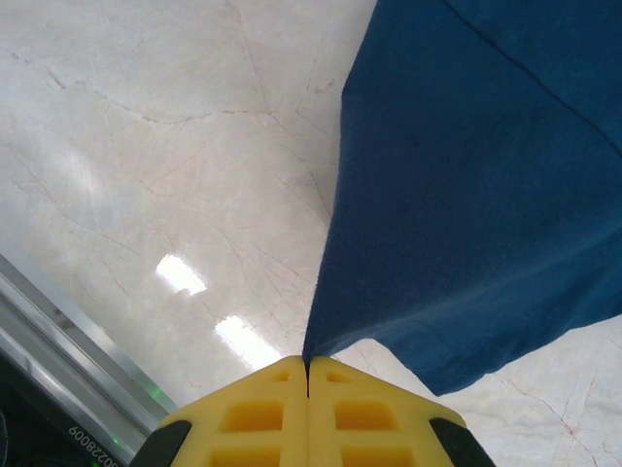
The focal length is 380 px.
Please tell me the depth of pixel [94, 250] as seen from the camera. In cm, please. Just the number.
Answer: 20.3
Who is nearer to the camera, the cloth located at [466, 195] or pixel [83, 386]?
Answer: cloth located at [466, 195]
Report the depth value at pixel [366, 101]. In cm, please. Just the number.
Answer: 19.0
Pixel [481, 254] is how far from the camera? In cm, please. Just the number.
Answer: 18.4
